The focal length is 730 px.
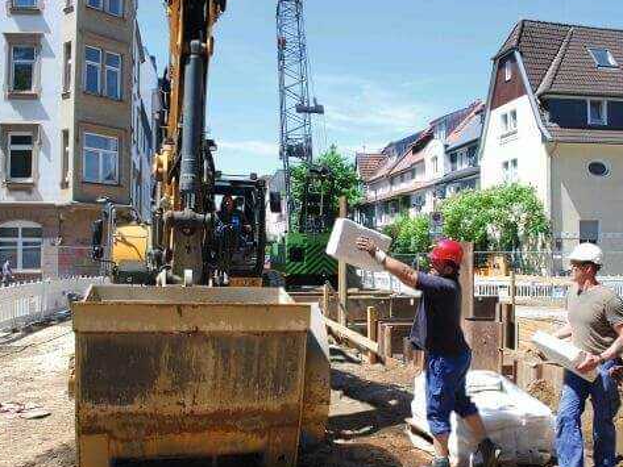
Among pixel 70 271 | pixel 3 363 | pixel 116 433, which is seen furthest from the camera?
pixel 70 271

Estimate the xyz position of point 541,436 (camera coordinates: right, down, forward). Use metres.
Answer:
(1.82, 1.60, 5.71)

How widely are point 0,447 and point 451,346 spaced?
13.5 feet

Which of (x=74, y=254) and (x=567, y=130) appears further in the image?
(x=567, y=130)

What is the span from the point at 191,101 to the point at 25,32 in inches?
874

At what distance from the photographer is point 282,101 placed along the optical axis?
46.2 metres

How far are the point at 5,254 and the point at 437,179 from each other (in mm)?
29828

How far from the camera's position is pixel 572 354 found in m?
4.80

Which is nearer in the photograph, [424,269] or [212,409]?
[212,409]

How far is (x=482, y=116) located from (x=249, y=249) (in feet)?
114

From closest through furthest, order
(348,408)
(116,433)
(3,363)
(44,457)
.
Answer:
(116,433) → (44,457) → (348,408) → (3,363)

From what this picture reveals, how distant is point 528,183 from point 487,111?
6.36m

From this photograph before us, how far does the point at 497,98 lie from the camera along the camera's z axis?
37600 millimetres

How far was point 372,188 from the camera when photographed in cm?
6655

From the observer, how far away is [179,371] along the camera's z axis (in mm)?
4979

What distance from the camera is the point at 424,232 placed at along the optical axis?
43423mm

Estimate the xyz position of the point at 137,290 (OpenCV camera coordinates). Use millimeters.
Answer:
(-1600, 522, 6757)

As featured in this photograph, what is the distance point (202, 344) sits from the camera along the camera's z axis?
499cm

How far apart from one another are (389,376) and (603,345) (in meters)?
4.76

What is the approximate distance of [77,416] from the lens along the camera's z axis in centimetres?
484

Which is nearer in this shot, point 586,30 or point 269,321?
point 269,321

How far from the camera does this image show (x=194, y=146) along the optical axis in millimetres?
7564

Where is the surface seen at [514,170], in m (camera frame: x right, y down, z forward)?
(10.00, -3.12, 35.81)
